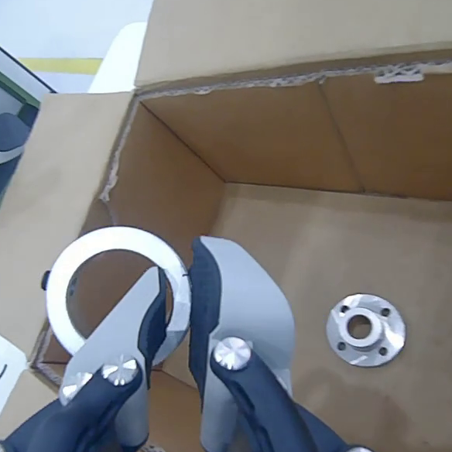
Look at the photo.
breadth of the round metal flange at x=365, y=329: 2 inches
foreground pick, the box vs the round metal flange at x=365, y=329: The box
